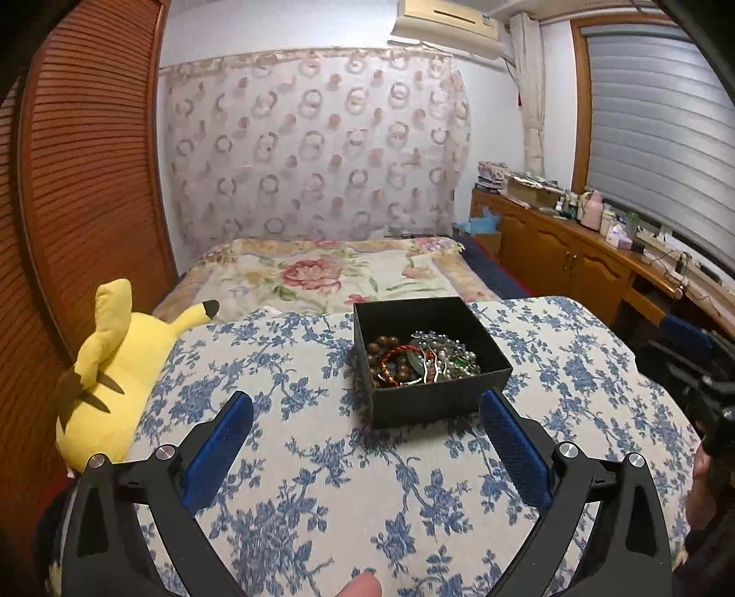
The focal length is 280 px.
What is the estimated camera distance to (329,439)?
22.8cm

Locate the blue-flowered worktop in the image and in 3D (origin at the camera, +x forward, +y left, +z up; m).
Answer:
[321, 505], at (0.175, 0.035, -0.145)

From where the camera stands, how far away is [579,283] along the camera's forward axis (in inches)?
47.09

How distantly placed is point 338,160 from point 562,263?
162.4cm

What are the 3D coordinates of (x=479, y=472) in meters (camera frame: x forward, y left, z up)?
(0.196, -0.095, -0.134)

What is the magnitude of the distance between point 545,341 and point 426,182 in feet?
6.430

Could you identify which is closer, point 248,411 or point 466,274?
point 248,411

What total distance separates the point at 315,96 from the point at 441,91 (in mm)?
945

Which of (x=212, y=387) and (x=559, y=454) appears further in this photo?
(x=212, y=387)

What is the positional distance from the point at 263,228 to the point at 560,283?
2037mm

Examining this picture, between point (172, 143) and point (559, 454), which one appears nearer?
point (559, 454)

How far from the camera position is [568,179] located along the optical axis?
1486 millimetres

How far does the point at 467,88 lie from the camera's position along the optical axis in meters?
1.608

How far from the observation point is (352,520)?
166 mm

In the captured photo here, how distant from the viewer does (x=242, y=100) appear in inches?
55.58

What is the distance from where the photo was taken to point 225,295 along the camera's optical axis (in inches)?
36.39

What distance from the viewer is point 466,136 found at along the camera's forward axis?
1.816m

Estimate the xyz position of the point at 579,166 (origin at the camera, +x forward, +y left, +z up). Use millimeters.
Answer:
(1352, -1480, 1023)

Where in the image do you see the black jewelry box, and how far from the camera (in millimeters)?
(432, 399), 223 millimeters

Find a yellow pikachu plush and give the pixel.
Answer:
[110, 362]
